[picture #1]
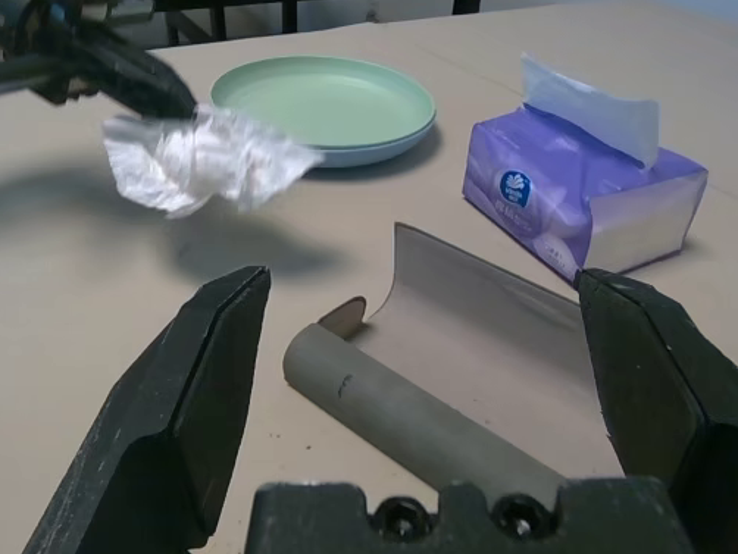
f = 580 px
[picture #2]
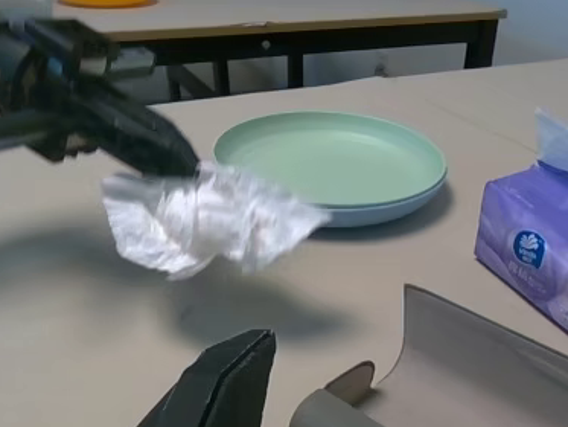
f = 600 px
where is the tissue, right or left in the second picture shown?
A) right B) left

B

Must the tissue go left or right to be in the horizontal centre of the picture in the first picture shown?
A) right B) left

A

